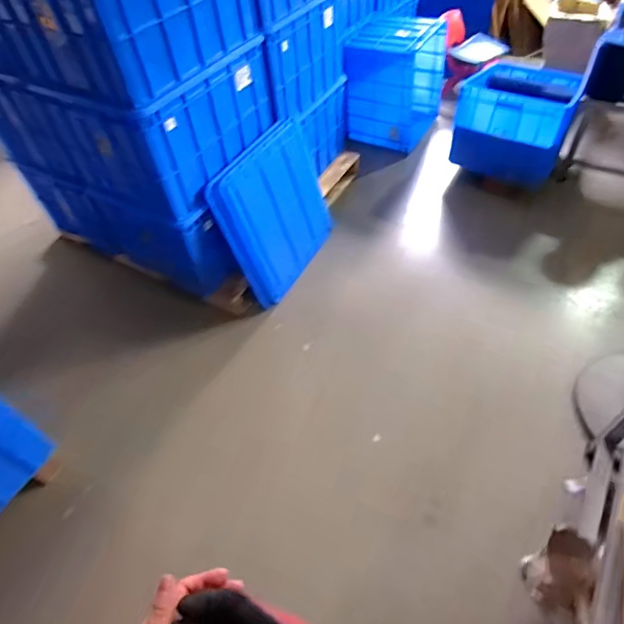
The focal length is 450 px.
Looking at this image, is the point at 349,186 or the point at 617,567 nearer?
the point at 617,567

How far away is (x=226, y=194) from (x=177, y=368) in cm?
69.5

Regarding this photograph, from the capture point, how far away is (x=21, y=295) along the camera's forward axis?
2082 mm

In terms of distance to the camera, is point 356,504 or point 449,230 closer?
point 356,504

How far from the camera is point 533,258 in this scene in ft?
6.496

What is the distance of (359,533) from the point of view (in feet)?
6.425

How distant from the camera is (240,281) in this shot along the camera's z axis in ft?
5.715

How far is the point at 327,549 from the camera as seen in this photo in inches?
77.18

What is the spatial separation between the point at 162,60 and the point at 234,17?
322 mm

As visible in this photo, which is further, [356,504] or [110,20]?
[356,504]

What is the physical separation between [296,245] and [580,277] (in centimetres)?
126.5

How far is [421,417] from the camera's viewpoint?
6.409 feet

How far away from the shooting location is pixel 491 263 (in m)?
2.091

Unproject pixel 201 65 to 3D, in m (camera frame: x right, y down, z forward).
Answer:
(-0.329, -0.731, 1.248)

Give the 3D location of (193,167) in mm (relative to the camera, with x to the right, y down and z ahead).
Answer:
(-377, -464, 1384)

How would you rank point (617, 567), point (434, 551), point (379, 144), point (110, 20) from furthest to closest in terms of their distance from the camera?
point (379, 144) → point (434, 551) → point (110, 20) → point (617, 567)

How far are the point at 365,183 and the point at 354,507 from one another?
1439mm

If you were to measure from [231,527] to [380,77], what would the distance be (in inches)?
84.11

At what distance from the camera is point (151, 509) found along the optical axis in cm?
168.2

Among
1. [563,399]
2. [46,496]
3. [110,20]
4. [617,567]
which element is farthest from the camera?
[563,399]

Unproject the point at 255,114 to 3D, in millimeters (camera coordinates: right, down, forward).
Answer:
(-207, -719, 1551)

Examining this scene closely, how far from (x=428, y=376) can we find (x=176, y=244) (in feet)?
3.815

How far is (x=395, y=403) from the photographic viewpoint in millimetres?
1977
